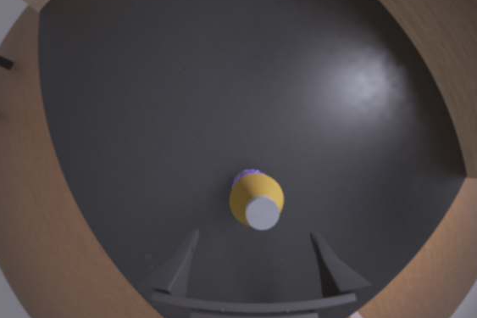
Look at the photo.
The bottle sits 2.9 centimetres from the gripper's fingertips.
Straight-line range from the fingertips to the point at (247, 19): 43.2 centimetres.
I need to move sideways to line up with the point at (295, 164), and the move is 7.7 centimetres right.
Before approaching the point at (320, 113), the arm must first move 13.2 centimetres right and 4.2 centimetres up.
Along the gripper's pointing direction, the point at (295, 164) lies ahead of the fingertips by 22.0 centimetres.
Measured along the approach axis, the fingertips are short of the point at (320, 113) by 27.0 centimetres.
